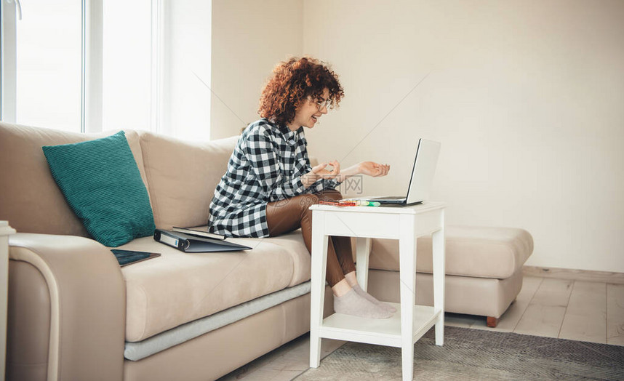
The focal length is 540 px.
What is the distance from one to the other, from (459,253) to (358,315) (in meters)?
0.76

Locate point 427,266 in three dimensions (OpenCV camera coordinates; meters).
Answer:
(0.55, 0.36, 2.55)

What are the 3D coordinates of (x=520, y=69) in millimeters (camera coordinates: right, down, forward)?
(1461, -849, 3754)

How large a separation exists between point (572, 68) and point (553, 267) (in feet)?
4.47

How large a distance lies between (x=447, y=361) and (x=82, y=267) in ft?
4.40

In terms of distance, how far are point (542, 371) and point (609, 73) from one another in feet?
8.20

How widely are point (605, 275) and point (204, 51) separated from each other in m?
2.98

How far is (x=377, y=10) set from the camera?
4.20m

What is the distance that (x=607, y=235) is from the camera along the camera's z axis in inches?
141

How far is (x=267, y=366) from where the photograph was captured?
192cm

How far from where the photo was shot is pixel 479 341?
2.21m

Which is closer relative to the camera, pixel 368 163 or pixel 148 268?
pixel 148 268

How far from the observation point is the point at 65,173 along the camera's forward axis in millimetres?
1713

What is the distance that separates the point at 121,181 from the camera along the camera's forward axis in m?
1.88

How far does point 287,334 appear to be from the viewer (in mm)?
2037

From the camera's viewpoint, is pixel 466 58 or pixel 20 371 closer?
pixel 20 371

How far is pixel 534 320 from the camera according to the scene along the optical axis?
2.58m

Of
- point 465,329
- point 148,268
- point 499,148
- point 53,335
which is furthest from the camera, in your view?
point 499,148

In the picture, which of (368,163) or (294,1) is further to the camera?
(294,1)

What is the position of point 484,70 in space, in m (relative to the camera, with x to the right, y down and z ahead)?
(1.24, -0.87, 3.85)

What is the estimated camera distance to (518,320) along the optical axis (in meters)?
2.58

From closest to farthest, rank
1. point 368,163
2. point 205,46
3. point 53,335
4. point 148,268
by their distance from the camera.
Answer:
point 53,335, point 148,268, point 368,163, point 205,46

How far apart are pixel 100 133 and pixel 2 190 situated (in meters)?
0.54
